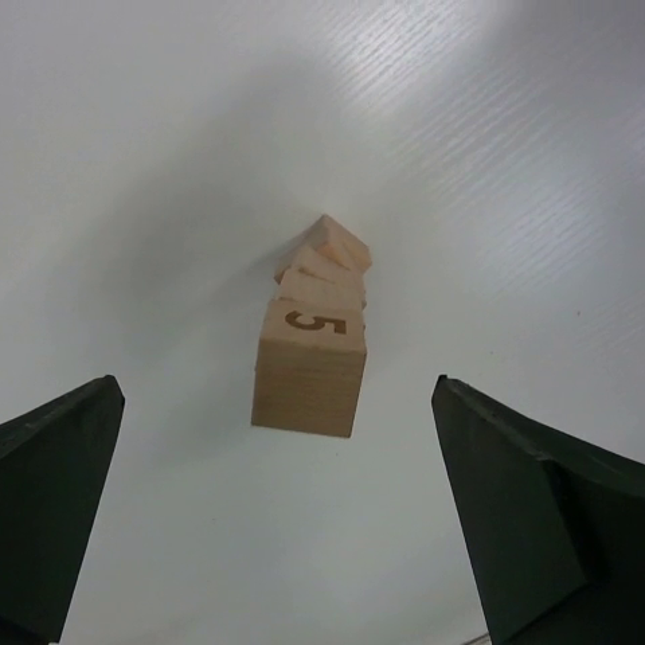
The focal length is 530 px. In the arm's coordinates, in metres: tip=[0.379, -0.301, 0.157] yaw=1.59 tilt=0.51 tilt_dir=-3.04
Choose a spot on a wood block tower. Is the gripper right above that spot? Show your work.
Wood block tower: pixel (312, 374)
Where the gripper would land: (276, 379)
Offset right in the picture ≈ 0.011 m
Offset up in the picture ≈ 0.003 m
Picture right, in the arm's axes = (cos(yaw), sin(yaw)) = (cos(1.59), sin(1.59)) = (-0.019, 1.000)
Picture up, in the arm's axes = (-sin(yaw), cos(yaw)) = (-1.000, -0.019)
Move = offset right * picture right + offset up * picture up = 0.011 * (-0.019, 1.000) + 0.003 * (-1.000, -0.019) = (-0.003, 0.011) m
New position = tip + move = (0.379, -0.301) + (-0.003, 0.011) = (0.376, -0.290) m
Distance to move = sqrt((-0.003)^2 + 0.011^2) = 0.011 m
Lined up (within 0.02 m)? 0.011 < 0.02, so yes
